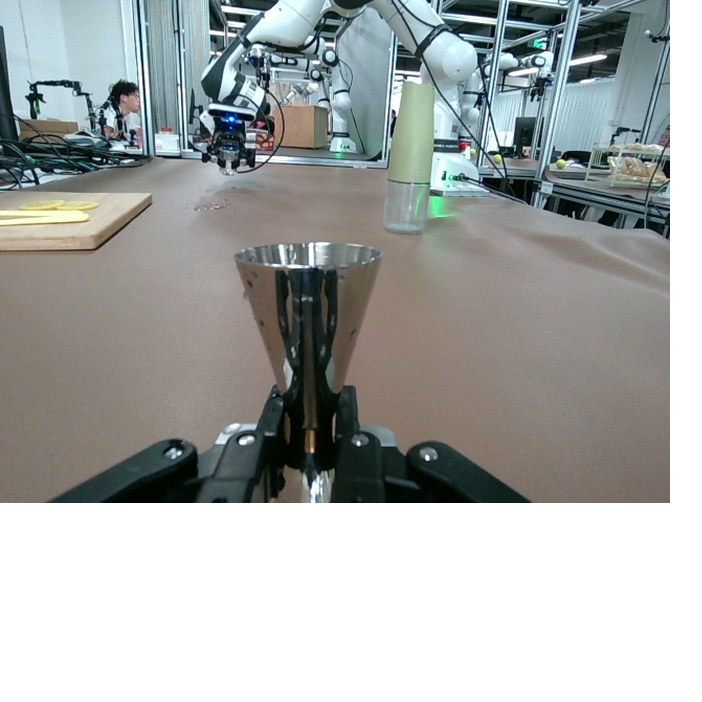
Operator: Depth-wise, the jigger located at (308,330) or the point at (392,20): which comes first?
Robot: The jigger located at (308,330)
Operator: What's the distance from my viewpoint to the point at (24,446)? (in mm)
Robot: About 195 millimeters
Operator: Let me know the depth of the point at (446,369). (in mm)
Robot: About 283 millimeters
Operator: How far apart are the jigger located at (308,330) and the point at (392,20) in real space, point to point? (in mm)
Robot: About 1143 millimeters
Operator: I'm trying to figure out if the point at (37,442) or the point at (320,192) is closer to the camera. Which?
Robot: The point at (37,442)
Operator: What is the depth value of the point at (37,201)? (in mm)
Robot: About 663 millimeters
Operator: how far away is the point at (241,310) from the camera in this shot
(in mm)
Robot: About 355 millimeters
